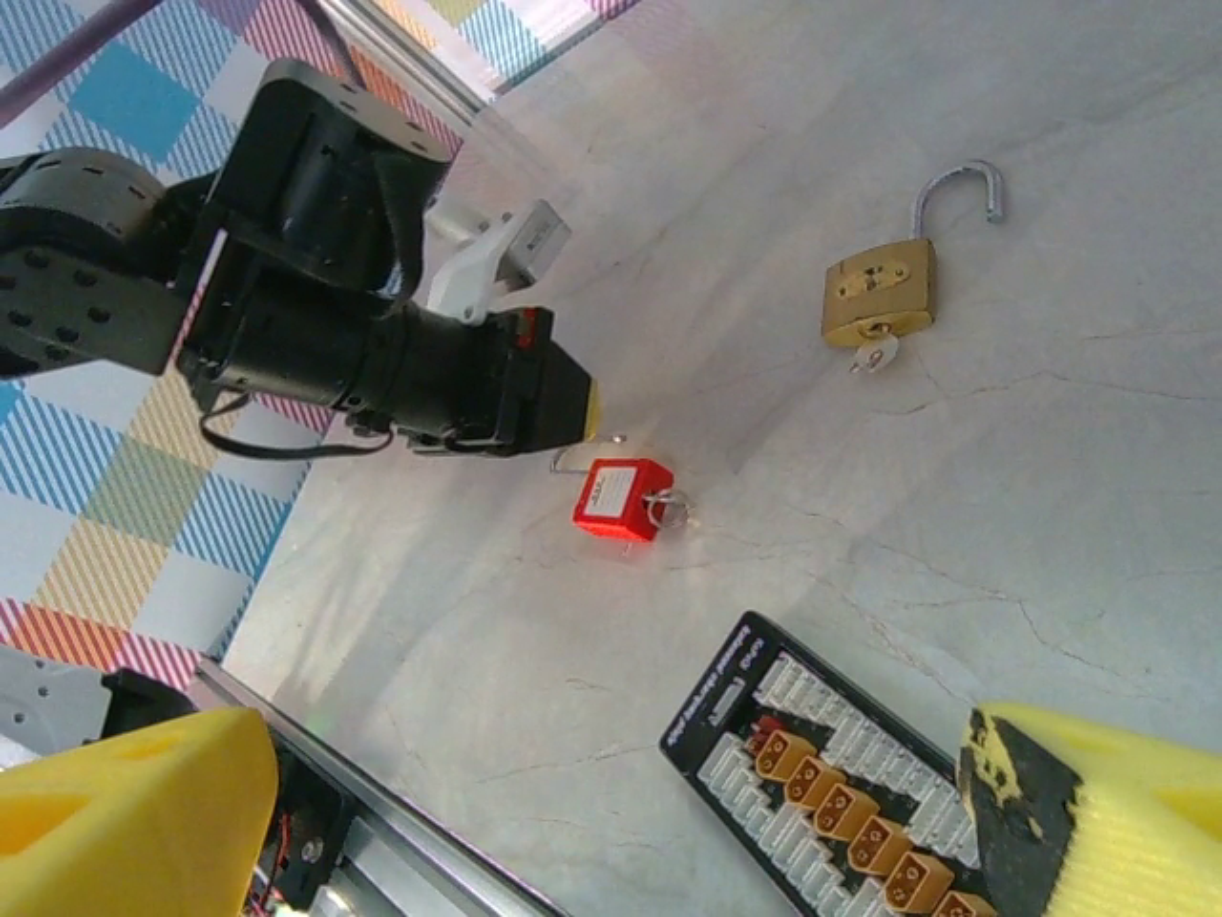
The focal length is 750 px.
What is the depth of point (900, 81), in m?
0.397
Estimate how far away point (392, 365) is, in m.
0.319
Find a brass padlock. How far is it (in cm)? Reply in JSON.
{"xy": [881, 291], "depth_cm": 32.1}
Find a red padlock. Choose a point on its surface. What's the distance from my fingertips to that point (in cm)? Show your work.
Where the fingertips would meet: at (614, 744), depth ≈ 9.3 cm
Red padlock: at (621, 488), depth ≈ 38.0 cm
Forward = object depth − fingertip depth = 38.0 − 9.3 = 28.7 cm
Right of the fingertips ≈ 0.8 cm
Down from the fingertips ≈ -2.2 cm
Total distance = √(forward² + right² + down²) = √(28.7² + 0.8² + (-2.2)²) = 28.8 cm
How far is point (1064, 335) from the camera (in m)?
0.272
